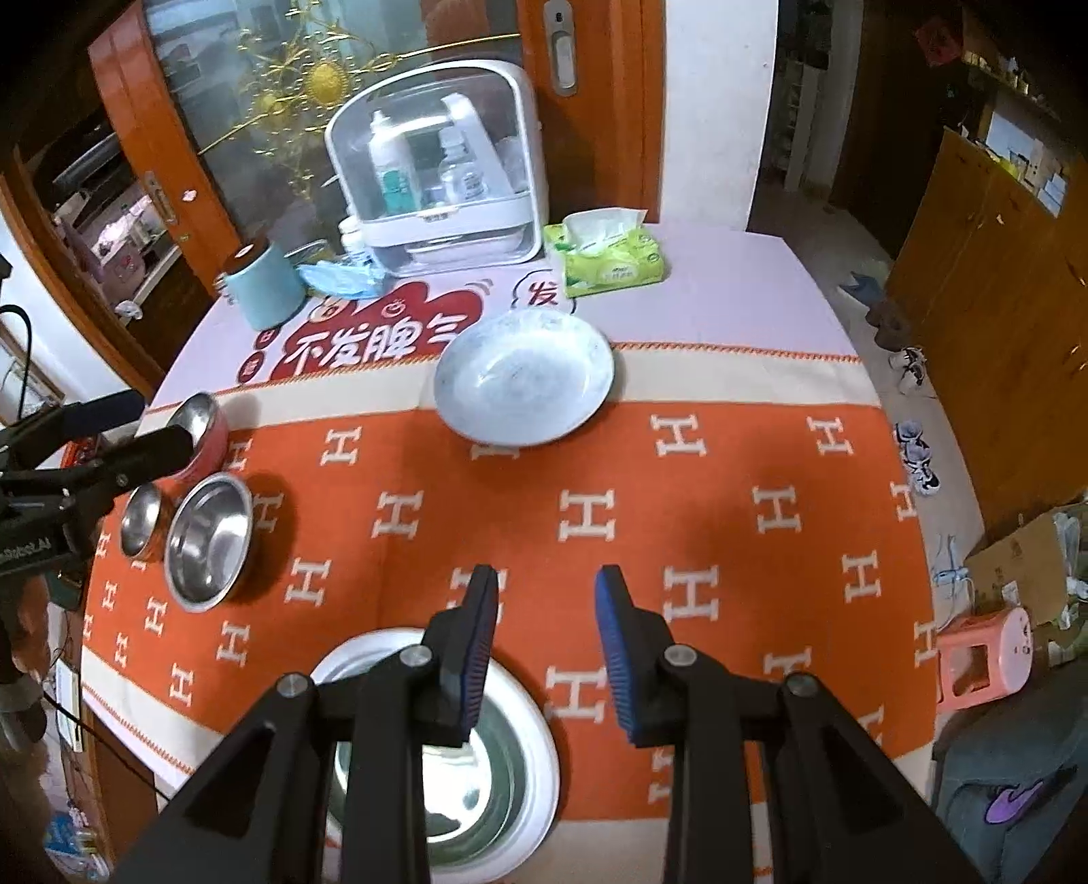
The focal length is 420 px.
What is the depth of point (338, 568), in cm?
34.6
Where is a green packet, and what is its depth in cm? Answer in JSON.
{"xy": [629, 259], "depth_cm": 44.9}
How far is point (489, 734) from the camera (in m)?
0.27
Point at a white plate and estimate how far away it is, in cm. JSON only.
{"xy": [519, 379], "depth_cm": 42.2}
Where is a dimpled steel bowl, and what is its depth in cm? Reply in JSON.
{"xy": [209, 538], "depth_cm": 36.0}
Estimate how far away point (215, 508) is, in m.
0.36
